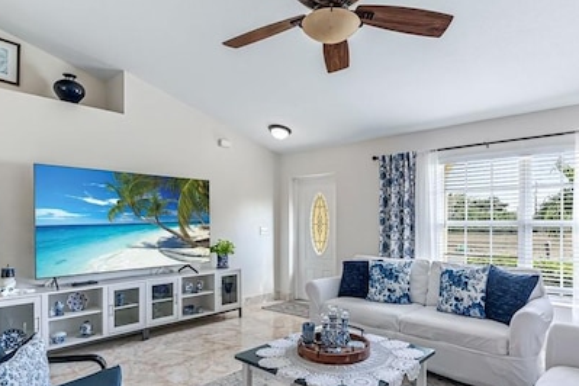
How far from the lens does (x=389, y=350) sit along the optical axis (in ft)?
7.12

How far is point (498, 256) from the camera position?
3872 mm

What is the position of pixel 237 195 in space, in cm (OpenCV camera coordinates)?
(-72, 5, 539)

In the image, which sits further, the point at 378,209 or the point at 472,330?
the point at 378,209

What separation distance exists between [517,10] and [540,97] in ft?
4.08

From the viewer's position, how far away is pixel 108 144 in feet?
13.9

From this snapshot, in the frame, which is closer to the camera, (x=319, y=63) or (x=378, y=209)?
(x=319, y=63)

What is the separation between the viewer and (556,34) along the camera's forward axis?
265 centimetres

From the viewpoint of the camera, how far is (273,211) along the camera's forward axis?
5.90m

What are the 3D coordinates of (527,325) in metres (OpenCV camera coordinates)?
(1.63, 0.91, 2.44)

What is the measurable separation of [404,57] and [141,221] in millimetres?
3092

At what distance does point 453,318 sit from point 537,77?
2.12 m

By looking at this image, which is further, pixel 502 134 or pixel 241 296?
pixel 241 296

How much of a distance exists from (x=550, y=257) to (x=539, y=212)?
0.46 metres

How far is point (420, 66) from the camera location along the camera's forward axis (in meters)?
3.27

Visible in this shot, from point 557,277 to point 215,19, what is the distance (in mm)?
3903

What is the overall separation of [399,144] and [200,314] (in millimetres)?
3154

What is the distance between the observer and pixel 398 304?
3.46m

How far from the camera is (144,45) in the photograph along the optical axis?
3.80m

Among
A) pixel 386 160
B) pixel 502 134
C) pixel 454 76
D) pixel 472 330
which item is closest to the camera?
pixel 472 330

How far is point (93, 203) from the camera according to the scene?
386cm

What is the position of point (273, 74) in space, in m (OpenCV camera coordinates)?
(-0.14, -1.14, 3.83)

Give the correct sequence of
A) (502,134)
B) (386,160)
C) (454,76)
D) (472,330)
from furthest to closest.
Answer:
(386,160), (502,134), (454,76), (472,330)
